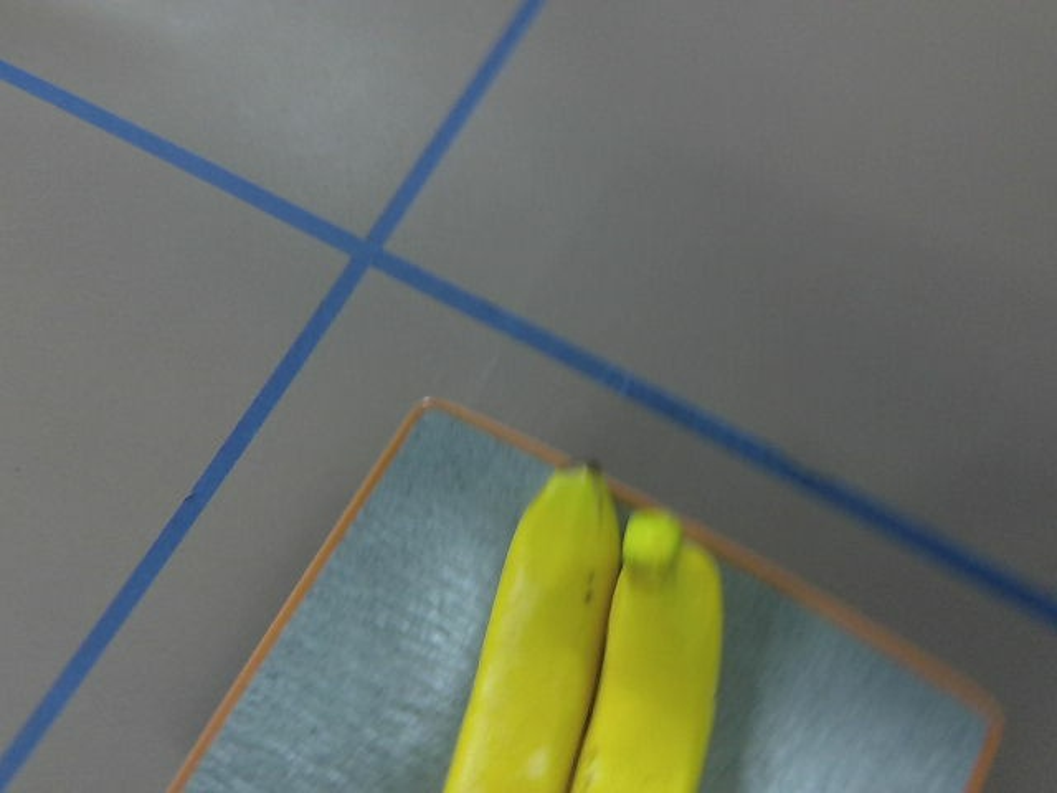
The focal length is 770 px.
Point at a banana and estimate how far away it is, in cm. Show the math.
Pixel: (540, 651)
Opposite edges: (490, 622), (601, 651)
Span in pixels = √((601 - 490)² + (651 - 622)²) = 115 px
Actual span ≈ 3.5 cm
Depth = focal length × actual span / span in pixels = 770 × 3.5 / 115 = 23.4 cm
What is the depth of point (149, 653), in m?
0.31
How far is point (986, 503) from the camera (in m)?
0.30
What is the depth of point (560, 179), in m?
0.36
